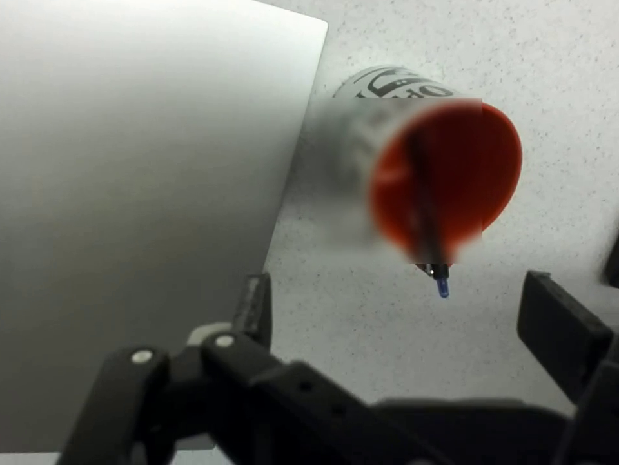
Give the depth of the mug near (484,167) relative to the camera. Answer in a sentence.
The mug near (484,167) sits 28.6 cm from the camera.
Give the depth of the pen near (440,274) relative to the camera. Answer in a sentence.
The pen near (440,274) sits 25.5 cm from the camera.
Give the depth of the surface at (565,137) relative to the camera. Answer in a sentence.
The surface at (565,137) sits 36.4 cm from the camera.
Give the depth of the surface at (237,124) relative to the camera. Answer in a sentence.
The surface at (237,124) sits 28.9 cm from the camera.
